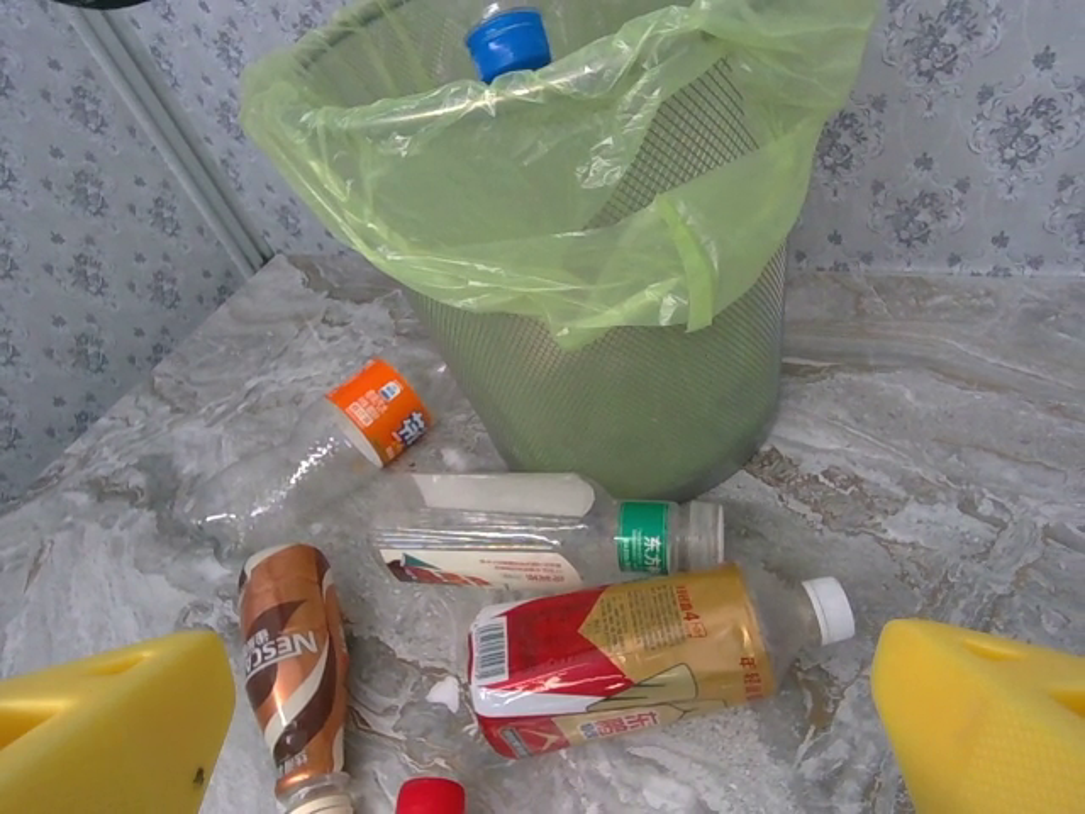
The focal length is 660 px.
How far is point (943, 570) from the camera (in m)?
0.350
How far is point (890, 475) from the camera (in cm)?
39.8
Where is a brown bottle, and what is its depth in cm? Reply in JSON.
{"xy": [289, 670], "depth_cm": 35.3}
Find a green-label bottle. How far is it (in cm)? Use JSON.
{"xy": [560, 540], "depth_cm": 36.5}
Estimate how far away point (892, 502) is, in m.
0.385
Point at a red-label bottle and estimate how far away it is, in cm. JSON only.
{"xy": [628, 662], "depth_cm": 29.8}
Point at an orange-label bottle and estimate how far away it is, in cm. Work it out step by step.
Position in the image: (377, 411)
Edge pixels: (353, 376), (406, 447)
Size in pixels = √((406 - 353)² + (447 - 376)²) = 89 px
Physical size ≈ 6.5 cm
Distance = focal length × physical size / size in pixels = 660 × 6.5 / 89 = 48.2 cm
